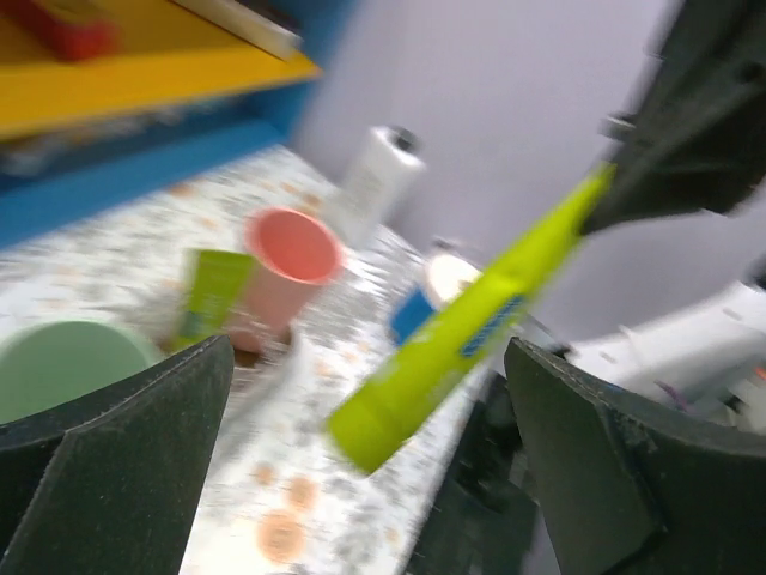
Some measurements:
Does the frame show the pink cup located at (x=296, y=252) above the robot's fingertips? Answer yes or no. Yes.
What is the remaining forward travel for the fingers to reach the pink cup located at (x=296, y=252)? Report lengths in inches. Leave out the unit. 9.4
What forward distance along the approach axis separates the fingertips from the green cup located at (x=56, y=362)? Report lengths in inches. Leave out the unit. 2.4
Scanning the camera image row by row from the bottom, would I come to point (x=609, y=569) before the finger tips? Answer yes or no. Yes.
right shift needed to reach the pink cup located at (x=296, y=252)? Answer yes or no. No.
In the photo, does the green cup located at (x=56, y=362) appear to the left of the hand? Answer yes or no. Yes.
